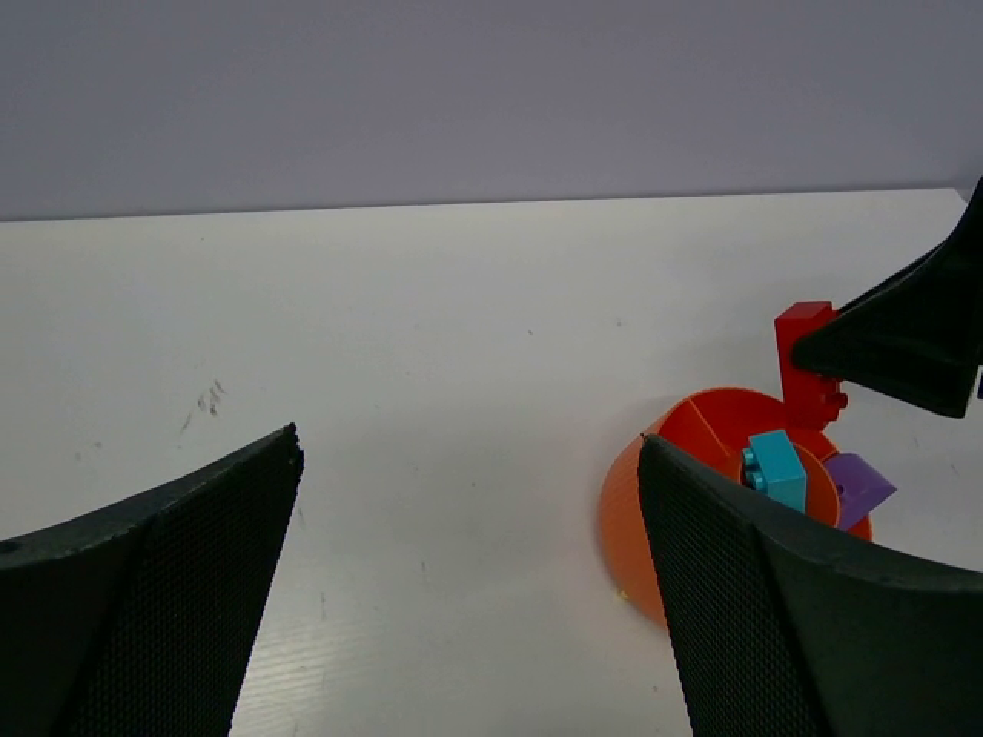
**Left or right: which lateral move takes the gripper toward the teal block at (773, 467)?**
Right

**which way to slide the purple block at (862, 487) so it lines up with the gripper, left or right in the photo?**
Left

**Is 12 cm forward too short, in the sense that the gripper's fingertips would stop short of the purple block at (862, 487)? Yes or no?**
No

